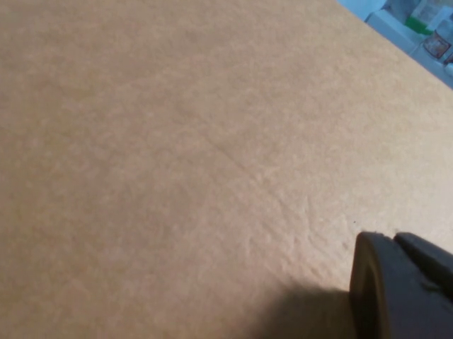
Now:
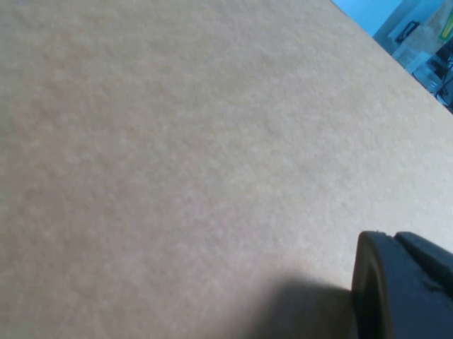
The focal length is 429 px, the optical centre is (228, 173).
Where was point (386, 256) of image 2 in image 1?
on the gripper
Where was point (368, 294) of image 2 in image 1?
on the gripper
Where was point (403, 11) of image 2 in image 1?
out of view
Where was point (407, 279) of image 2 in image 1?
on the gripper
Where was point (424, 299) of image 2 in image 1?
on the gripper
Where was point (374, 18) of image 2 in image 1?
out of view
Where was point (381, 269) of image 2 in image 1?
on the gripper
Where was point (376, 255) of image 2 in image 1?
on the gripper
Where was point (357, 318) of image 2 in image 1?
on the gripper
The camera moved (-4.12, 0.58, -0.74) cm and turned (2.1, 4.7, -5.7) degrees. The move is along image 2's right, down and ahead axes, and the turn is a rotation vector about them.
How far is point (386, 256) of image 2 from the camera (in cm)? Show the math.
Same point in image 1: it moves with the camera, so can't triangulate
Depth by eye: about 10.0 cm
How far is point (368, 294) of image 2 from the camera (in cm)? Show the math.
Same point in image 1: it moves with the camera, so can't triangulate
Depth by eye: about 10.3 cm
